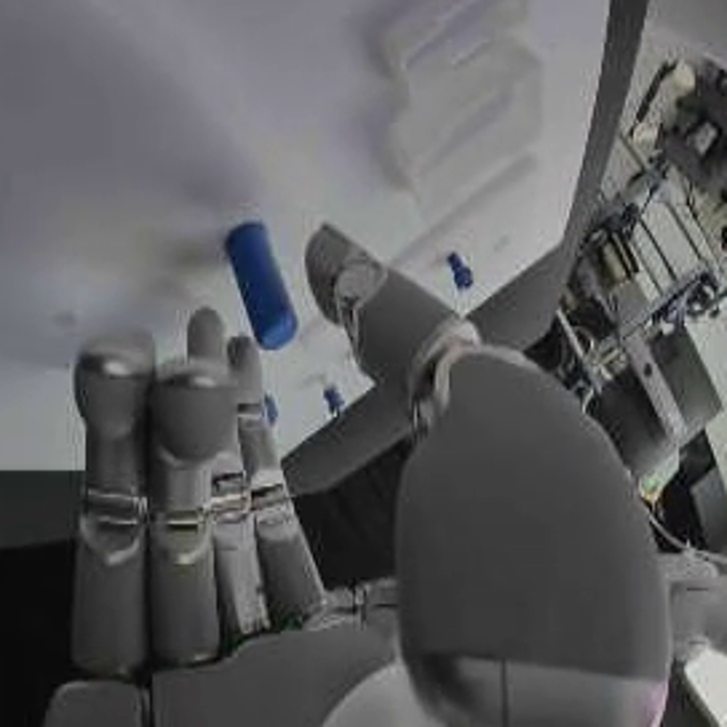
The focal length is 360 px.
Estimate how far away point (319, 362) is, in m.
0.269
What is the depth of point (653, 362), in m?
0.971
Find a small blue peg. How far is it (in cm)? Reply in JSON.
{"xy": [257, 276], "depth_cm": 11.8}
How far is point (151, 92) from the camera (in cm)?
7.9
